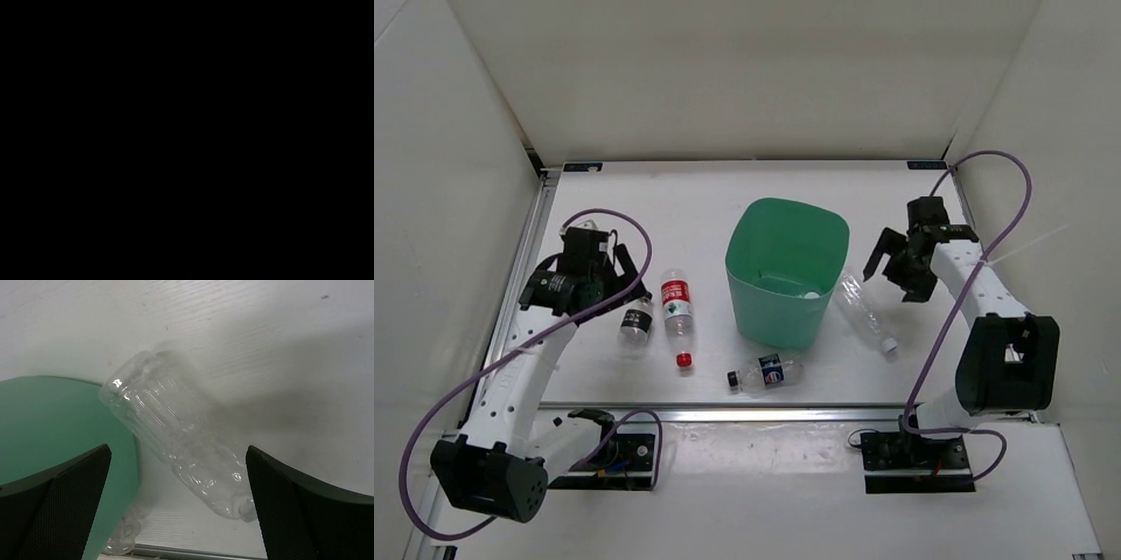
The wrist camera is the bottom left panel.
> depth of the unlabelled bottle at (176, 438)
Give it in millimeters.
263
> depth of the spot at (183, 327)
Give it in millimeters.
203
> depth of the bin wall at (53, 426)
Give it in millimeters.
183
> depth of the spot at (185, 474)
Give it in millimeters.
285
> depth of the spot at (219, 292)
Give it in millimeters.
182
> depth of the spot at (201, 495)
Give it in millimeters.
293
